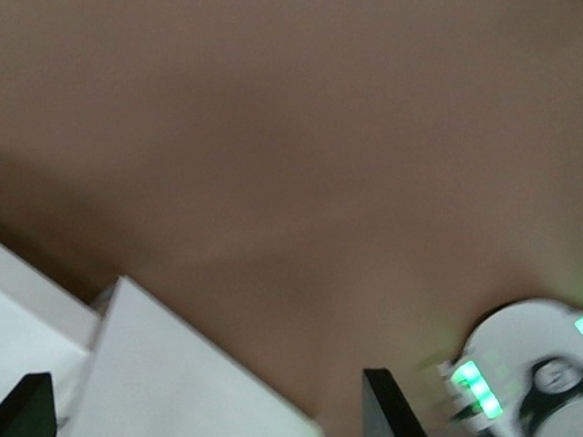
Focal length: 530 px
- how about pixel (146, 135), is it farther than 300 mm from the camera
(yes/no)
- Yes
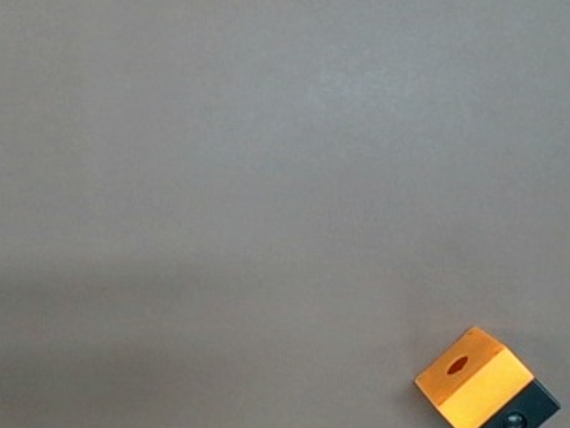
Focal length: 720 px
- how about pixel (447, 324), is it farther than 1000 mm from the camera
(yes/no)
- No
